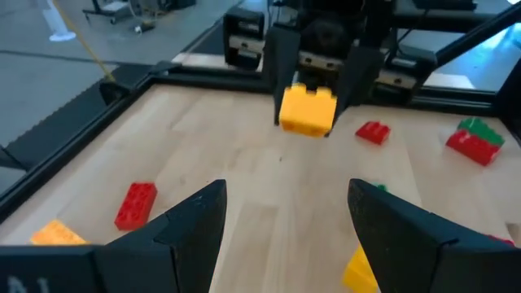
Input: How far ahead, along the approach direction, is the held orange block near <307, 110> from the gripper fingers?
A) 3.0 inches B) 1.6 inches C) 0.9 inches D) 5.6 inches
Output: A) 3.0 inches
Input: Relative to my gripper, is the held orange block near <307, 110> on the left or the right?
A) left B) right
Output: B) right
